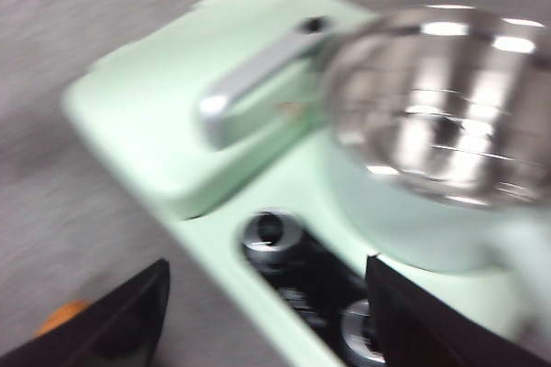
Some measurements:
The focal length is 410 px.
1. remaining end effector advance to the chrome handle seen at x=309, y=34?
Roughly 8.1 inches
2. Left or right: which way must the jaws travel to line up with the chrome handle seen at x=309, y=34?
Right
